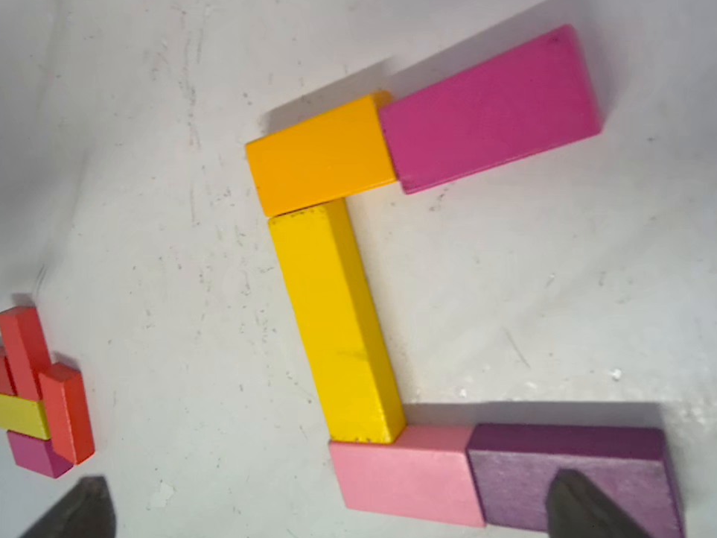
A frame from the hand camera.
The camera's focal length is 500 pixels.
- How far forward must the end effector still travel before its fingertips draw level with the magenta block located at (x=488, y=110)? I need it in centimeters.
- around 8.2 centimeters
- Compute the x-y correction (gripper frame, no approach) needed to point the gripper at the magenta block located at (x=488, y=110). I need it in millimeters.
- right: 47 millimeters and up: 48 millimeters
